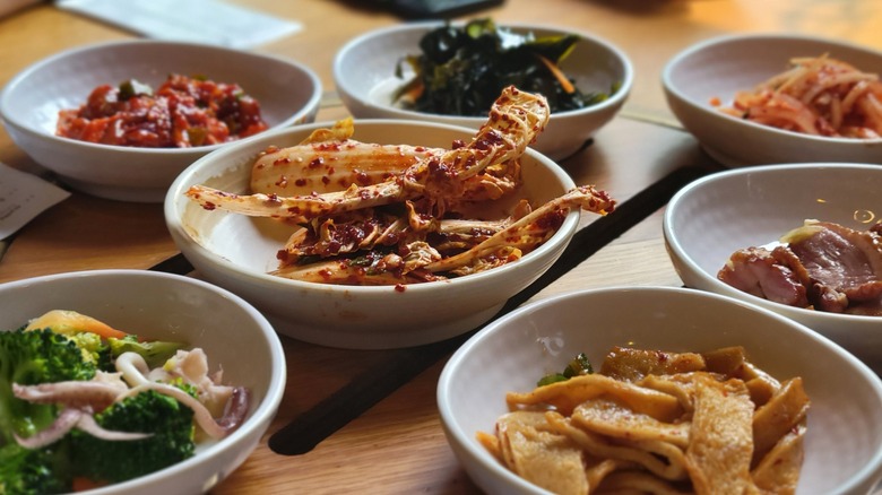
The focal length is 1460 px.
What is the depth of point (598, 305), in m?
0.436
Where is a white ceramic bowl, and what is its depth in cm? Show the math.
Position in the image: (331, 303)
Opposite edges: (172, 235), (545, 269)
Apparent span = √((545 − 172)² + (269 − 235)²) = 375 px
Physical span ≈ 11.5 cm
Depth = focal length × physical span / apparent span = 1460 × 11.5 / 375 = 44.8 cm
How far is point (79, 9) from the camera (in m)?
0.790
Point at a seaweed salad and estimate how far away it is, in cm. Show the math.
Position in the image: (489, 70)
Opposite edges: (396, 70), (615, 88)
Apparent span = √((615 − 396)² + (88 − 70)²) = 220 px
Physical span ≈ 9.5 cm
Depth = focal length × physical span / apparent span = 1460 × 9.5 / 220 = 63.0 cm
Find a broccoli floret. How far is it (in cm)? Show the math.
Position in the image: (137, 451)
Opposite edges: (77, 462), (192, 416)
Apparent span = √((192 − 77)² + (462 − 416)²) = 124 px
Physical span ≈ 3.2 cm
Depth = focal length × physical span / apparent span = 1460 × 3.2 / 124 = 37.7 cm
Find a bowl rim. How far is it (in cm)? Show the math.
Position in the image: (346, 288)
Opposite edges: (166, 217), (577, 220)
Apparent span = √((577 − 166)² + (220 − 217)²) = 411 px
Physical span ≈ 12.8 cm
Depth = focal length × physical span / apparent span = 1460 × 12.8 / 411 = 45.5 cm
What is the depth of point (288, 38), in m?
0.763
